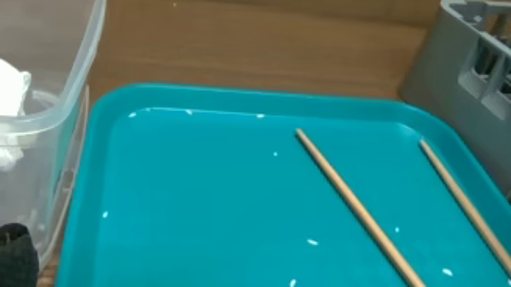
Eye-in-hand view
gripper-frame offset to the teal tray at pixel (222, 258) in millimeters?
Answer: 33 to the left, 152 down and 145 forward
